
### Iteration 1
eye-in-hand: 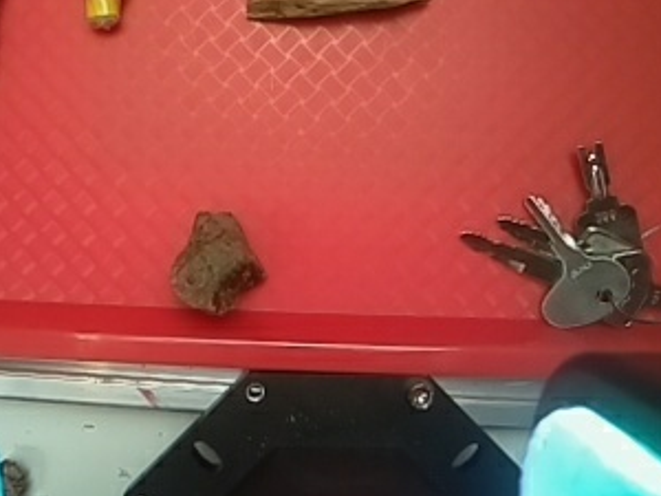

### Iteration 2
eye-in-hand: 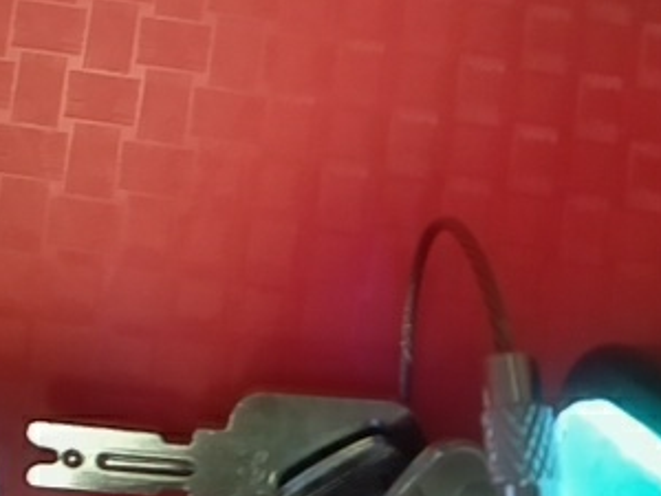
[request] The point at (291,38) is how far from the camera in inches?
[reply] 4.0 inches.
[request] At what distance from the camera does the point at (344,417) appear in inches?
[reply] 3.8 inches.
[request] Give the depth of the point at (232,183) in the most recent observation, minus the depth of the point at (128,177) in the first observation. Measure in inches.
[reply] -6.9 inches.
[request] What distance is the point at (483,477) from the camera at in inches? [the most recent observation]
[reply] 3.8 inches.
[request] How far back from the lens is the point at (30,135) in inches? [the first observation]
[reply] 10.8 inches.
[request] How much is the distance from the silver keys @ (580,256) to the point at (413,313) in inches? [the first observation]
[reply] 2.6 inches.
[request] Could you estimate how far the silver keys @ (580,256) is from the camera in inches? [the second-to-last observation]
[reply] 11.1 inches.
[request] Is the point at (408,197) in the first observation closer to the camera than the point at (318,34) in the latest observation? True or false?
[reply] False.
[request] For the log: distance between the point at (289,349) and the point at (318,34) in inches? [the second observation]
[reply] 1.8 inches.
